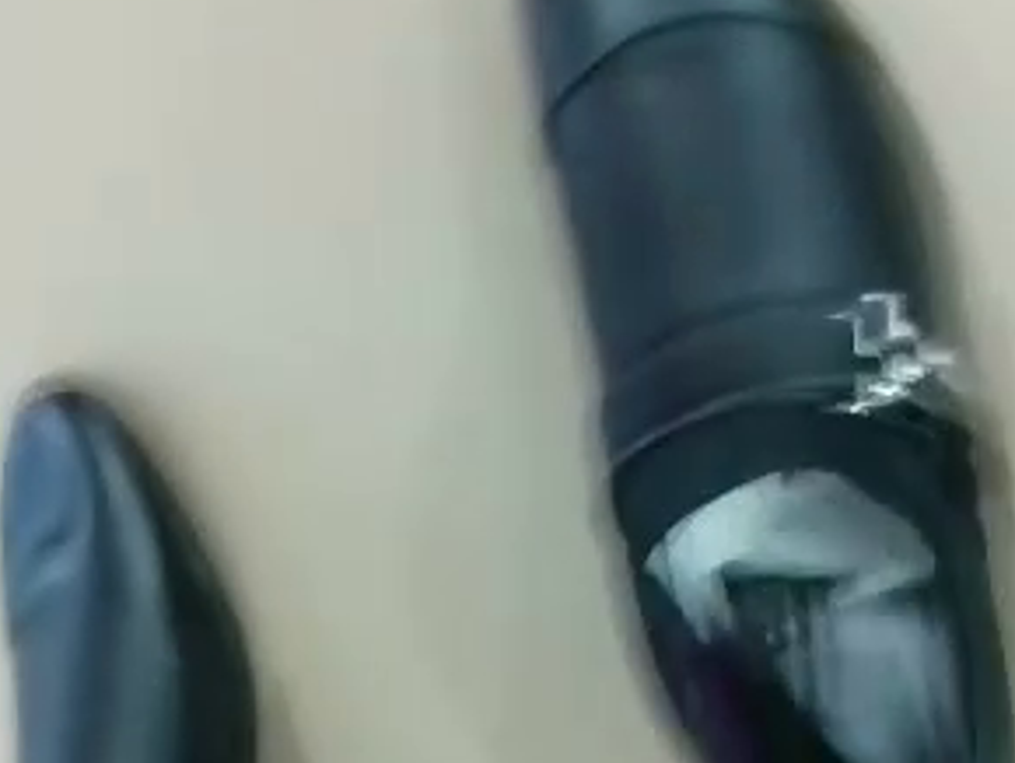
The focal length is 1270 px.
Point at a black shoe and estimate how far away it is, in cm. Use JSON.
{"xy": [785, 439], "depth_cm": 23.6}
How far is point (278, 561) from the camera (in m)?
0.389
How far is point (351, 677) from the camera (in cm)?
38.6
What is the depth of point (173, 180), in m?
0.380
